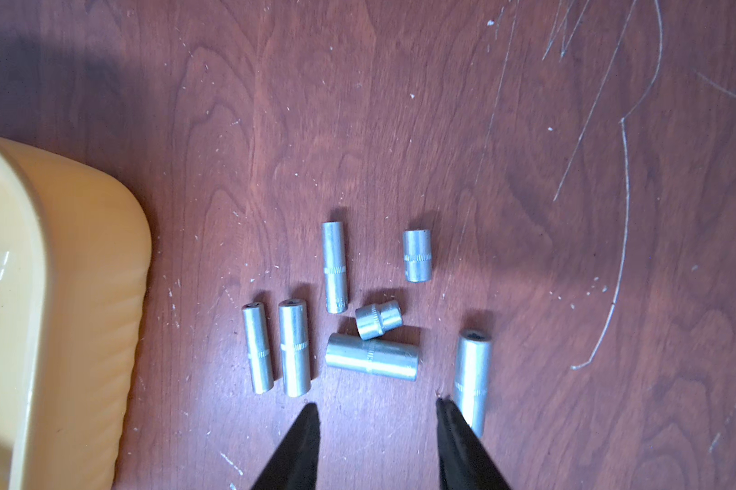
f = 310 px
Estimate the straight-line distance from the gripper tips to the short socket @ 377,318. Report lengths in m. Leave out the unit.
0.061

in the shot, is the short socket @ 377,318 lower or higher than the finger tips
higher

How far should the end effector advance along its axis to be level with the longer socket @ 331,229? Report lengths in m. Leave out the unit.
0.081

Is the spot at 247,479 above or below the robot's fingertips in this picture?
below

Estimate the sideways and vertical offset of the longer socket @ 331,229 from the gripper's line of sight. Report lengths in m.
left 0.029, then up 0.025

